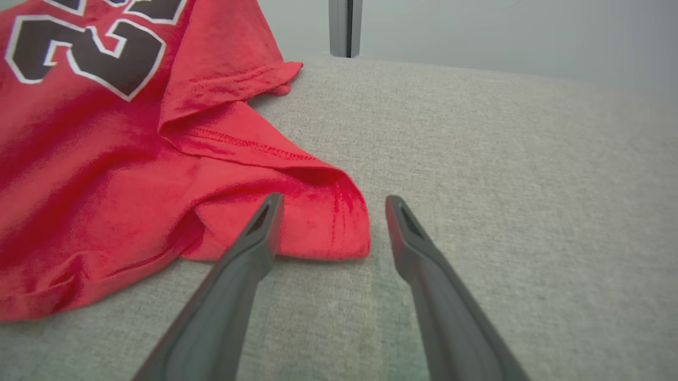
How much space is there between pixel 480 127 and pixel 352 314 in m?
0.158

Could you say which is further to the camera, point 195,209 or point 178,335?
point 195,209

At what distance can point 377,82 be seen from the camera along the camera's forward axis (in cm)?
23.1

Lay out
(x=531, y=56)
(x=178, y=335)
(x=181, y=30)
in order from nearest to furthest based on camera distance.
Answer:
(x=178, y=335), (x=181, y=30), (x=531, y=56)

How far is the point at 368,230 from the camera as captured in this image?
11.8 centimetres

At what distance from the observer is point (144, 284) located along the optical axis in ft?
0.365

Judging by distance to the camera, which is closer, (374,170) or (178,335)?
(178,335)

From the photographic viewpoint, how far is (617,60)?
43.0 cm

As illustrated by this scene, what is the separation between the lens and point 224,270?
0.071m

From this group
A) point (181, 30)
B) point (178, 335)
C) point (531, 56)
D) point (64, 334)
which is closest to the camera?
point (178, 335)

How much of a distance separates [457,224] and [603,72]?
584mm

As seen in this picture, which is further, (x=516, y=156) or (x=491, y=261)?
(x=516, y=156)

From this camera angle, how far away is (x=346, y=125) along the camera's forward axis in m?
0.181

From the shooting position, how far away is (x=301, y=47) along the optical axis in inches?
21.72

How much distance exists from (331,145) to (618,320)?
6.41 inches

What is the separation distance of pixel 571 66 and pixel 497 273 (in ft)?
1.854

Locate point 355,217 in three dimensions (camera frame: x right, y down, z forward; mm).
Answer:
(8, 14, 124)

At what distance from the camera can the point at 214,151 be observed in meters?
0.149

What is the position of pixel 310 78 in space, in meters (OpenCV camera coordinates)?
(-0.024, -0.100, 0.234)

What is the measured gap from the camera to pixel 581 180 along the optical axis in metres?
0.153

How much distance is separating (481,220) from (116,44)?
0.210m

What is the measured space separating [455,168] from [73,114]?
0.655 ft

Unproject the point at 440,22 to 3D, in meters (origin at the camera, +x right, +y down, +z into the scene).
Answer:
(0.188, -0.303, 0.465)
